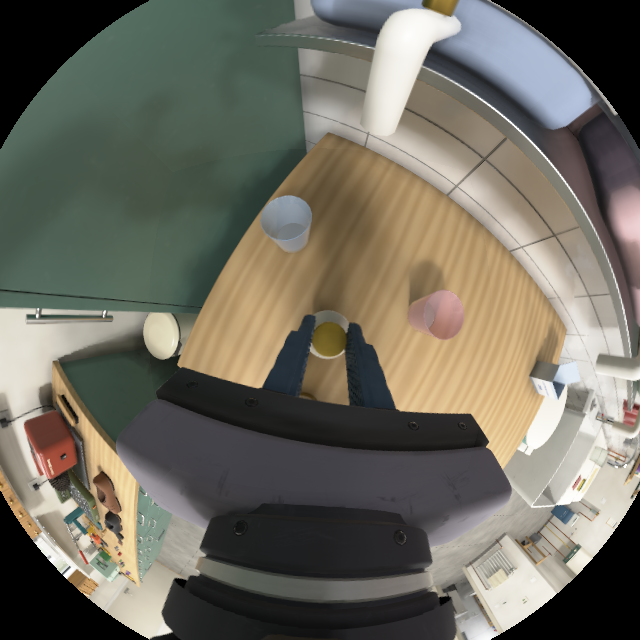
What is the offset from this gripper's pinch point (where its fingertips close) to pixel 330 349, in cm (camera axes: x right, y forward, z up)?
(-0.1, -1.4, -1.6)

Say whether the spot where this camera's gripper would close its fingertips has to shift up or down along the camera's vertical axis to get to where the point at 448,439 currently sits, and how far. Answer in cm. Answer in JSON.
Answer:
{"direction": "down", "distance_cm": 3.3}

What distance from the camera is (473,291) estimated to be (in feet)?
1.158

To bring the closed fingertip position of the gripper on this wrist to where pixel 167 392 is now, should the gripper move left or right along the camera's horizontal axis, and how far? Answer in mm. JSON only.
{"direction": "left", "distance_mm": 63}

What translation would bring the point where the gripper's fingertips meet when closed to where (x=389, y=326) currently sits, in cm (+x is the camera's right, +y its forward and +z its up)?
(10.6, 14.6, -0.1)

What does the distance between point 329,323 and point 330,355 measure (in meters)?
0.029

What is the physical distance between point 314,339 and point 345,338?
0.028 meters

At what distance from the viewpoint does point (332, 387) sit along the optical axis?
35.4cm

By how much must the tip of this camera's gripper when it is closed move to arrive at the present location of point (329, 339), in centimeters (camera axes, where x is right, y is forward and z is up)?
(-0.2, -1.4, -0.7)

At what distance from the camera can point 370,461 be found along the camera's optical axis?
5.2 centimetres

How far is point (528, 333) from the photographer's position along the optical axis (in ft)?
1.159

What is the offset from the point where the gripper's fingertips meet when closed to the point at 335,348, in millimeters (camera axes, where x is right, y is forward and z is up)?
(4, -14, -15)

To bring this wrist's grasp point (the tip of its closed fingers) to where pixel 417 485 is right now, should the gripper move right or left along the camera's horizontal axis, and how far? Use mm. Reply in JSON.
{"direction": "right", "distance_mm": 17}

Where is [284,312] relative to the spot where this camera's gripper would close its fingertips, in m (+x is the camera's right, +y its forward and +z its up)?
(-0.068, 0.146, 0.022)

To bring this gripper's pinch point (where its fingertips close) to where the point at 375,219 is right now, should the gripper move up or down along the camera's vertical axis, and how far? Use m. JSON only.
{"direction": "up", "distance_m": 0.189}

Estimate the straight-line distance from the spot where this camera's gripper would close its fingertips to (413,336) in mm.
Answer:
211

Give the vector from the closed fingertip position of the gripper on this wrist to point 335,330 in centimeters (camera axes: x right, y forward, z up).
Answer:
(0.4, -1.5, 0.1)

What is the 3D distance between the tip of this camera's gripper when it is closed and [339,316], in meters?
0.039

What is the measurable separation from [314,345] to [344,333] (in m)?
0.029

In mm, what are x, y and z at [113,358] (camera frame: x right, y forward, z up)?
(-1001, 711, -187)
